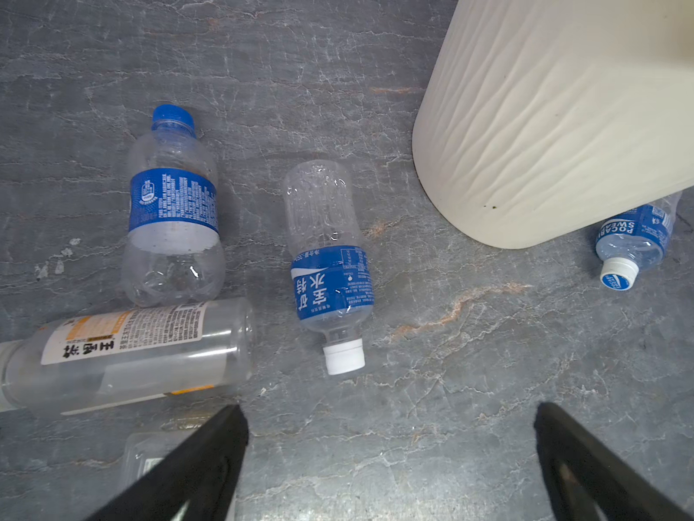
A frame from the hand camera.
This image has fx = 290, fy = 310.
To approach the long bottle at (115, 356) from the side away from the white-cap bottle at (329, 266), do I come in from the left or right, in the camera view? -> left
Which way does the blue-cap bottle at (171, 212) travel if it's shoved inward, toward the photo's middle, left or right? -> right
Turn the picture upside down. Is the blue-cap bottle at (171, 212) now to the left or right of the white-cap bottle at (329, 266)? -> right
